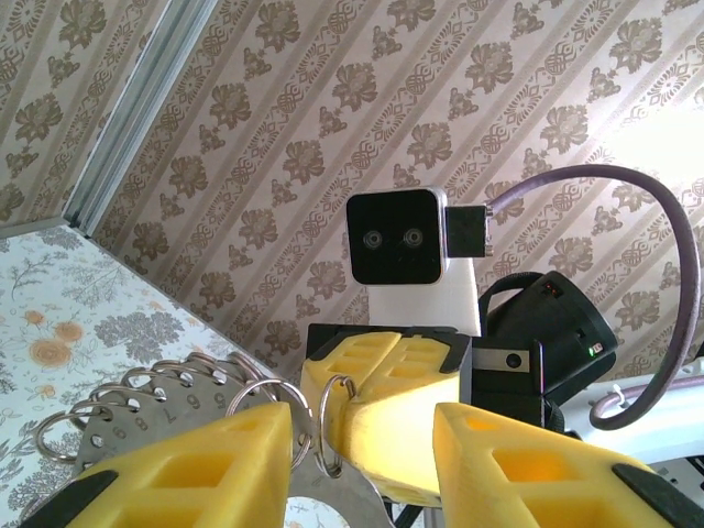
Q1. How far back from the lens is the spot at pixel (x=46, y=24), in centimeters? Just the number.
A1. 46.0

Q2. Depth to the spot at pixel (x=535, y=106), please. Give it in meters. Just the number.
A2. 0.615

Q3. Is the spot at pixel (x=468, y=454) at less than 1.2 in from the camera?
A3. no

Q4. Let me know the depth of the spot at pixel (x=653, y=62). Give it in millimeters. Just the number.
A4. 585

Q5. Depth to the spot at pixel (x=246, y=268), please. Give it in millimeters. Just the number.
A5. 729

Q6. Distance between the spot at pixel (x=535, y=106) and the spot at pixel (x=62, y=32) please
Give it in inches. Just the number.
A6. 23.9

